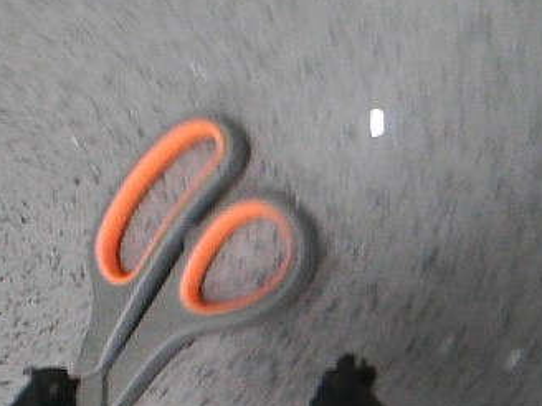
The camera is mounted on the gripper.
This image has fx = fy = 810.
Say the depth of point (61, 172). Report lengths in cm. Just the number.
30.9
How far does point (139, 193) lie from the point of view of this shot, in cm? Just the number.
28.5
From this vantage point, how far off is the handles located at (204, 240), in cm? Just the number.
26.4
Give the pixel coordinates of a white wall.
no white wall in this image
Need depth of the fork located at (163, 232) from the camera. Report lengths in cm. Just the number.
not in this picture
